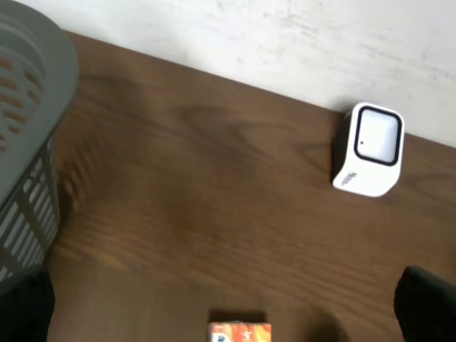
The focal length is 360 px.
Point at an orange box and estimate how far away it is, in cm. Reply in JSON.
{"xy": [239, 340], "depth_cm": 40.4}
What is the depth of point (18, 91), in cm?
30.3
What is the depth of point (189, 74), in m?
0.62
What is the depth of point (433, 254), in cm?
55.0
